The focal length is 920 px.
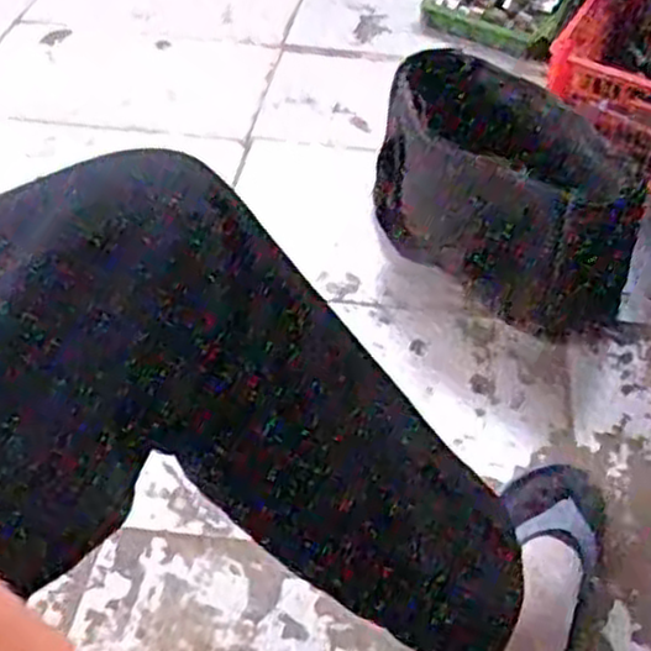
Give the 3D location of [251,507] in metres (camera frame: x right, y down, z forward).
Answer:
(-0.041, 0.104, 0.543)

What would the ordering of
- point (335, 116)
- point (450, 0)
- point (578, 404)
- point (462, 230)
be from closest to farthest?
1. point (578, 404)
2. point (462, 230)
3. point (335, 116)
4. point (450, 0)

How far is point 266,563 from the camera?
783 mm

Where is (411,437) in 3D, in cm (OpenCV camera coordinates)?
(5.6, 7.1, 58.5)

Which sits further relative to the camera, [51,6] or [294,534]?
[51,6]

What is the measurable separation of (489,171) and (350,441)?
52.3cm

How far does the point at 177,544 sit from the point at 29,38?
891 mm

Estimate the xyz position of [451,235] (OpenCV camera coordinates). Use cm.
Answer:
(14.2, -10.2, 102.1)

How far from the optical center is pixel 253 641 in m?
0.743

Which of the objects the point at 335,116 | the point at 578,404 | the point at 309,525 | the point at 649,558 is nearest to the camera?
the point at 309,525

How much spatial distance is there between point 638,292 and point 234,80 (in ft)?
2.256

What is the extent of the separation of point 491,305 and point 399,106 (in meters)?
0.243

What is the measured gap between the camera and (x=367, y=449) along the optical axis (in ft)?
1.830

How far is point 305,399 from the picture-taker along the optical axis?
53.6cm

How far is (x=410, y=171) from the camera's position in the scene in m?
1.020

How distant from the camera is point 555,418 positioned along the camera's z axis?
0.885 metres

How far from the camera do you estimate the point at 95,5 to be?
1455 millimetres

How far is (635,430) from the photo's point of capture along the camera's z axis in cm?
86.8

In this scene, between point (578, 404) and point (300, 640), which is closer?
point (300, 640)

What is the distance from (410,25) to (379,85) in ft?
0.860

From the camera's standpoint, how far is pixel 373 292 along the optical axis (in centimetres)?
101.2

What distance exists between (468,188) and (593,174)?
0.452 ft

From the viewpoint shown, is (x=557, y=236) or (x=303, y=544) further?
(x=557, y=236)
